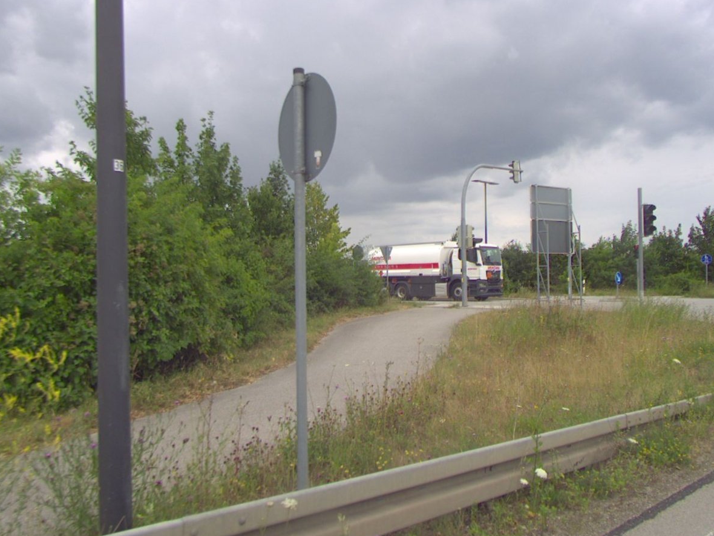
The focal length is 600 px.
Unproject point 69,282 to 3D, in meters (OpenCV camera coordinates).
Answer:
(-3.40, 0.17, 6.99)

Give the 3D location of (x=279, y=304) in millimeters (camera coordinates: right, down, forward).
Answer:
(-2144, 954, 16417)

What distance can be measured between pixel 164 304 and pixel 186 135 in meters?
8.38

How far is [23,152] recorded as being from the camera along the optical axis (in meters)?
9.16

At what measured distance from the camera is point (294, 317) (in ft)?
53.2

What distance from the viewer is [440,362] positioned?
28.8ft

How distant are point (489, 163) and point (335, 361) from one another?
18.4 metres

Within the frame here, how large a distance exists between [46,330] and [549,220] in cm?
1537

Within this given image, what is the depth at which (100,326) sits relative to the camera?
701cm

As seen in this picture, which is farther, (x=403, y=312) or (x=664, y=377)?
(x=403, y=312)

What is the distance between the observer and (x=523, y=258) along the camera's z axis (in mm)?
47540

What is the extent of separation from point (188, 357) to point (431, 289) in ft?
81.2

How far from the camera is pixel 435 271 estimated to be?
1301 inches

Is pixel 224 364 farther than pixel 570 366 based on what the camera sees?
Yes

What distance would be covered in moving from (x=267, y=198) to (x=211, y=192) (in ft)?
17.1

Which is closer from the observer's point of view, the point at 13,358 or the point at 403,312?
the point at 13,358

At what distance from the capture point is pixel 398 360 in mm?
10185

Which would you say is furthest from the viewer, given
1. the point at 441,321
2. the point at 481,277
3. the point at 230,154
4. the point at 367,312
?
the point at 481,277

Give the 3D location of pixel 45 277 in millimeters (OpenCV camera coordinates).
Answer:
(-3515, 109, 6678)

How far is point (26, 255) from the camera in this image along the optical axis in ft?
22.7

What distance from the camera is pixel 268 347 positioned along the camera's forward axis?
38.0 feet

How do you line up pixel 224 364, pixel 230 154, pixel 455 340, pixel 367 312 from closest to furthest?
pixel 224 364
pixel 455 340
pixel 230 154
pixel 367 312

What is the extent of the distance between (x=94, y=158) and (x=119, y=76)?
6457 mm
